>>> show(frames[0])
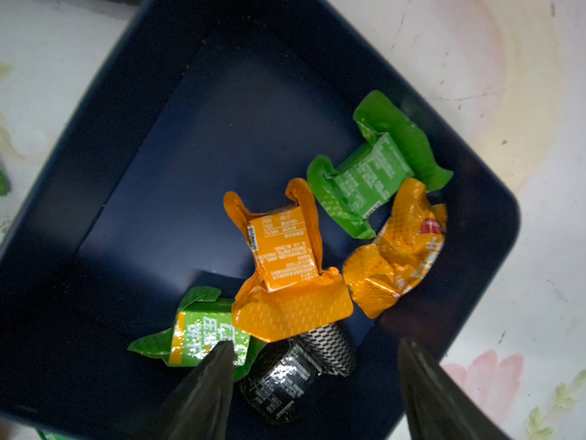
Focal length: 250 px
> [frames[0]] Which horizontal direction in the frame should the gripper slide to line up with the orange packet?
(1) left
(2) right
2
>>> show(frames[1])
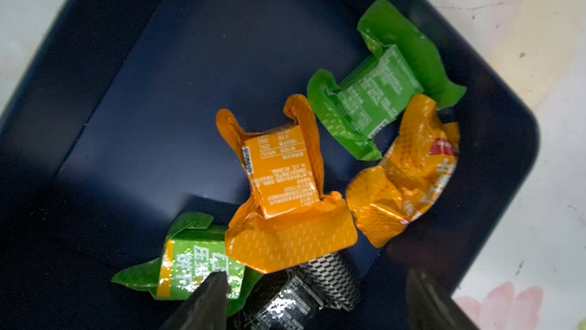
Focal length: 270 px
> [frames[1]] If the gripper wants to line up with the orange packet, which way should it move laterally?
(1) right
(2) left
1
